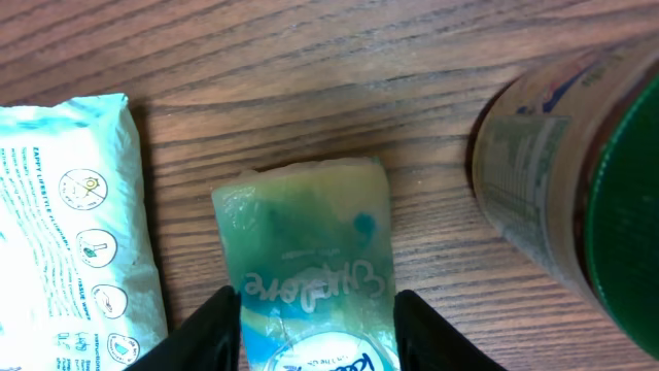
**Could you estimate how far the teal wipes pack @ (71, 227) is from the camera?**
Approx. 10.3 centimetres.

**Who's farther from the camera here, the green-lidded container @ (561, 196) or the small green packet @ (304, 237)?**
The small green packet.

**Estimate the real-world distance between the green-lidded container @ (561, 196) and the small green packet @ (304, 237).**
Approx. 6.3 centimetres.

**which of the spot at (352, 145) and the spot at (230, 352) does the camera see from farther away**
The spot at (352, 145).

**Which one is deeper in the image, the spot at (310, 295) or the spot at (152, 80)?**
The spot at (152, 80).

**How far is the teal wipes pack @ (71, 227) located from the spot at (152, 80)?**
Approx. 5.6 centimetres.

